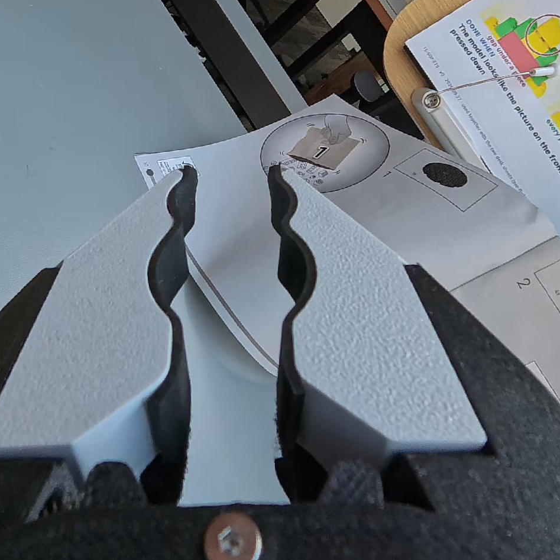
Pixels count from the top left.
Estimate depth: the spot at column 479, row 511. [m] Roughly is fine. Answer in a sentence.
The depth of the spot at column 479, row 511 is 0.06 m.

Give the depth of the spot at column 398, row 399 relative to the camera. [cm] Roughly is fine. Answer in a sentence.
The range from the camera to the spot at column 398, row 399 is 7 cm.

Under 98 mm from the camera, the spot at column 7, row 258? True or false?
False

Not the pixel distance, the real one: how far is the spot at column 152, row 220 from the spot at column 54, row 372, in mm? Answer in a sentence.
The distance from the spot at column 152, row 220 to the spot at column 54, row 372 is 42 mm.

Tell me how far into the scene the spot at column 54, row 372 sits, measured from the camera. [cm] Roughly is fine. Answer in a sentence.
From the viewpoint of this photo, the spot at column 54, row 372 is 7 cm away.

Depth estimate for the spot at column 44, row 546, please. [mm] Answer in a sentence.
The range from the camera to the spot at column 44, row 546 is 53 mm.

